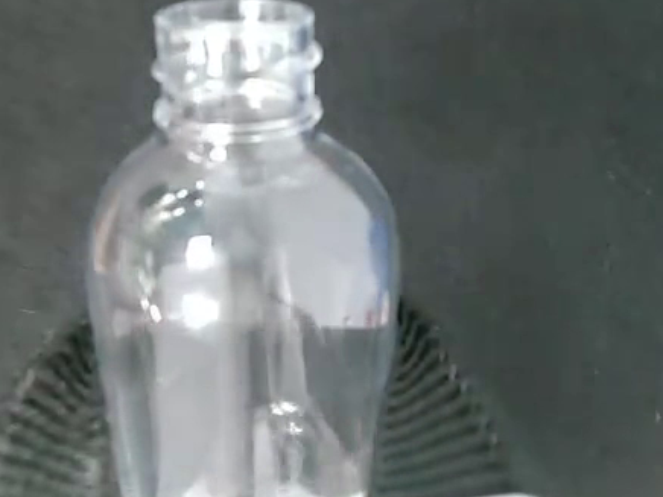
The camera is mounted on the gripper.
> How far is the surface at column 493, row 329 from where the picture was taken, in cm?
About 24.6cm from the camera.
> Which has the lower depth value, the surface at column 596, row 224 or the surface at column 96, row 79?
The surface at column 96, row 79 is nearer the lens.
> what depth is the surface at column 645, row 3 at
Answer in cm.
It's about 22.7cm away.
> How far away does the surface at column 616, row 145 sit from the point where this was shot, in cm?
It's 23.6cm away.
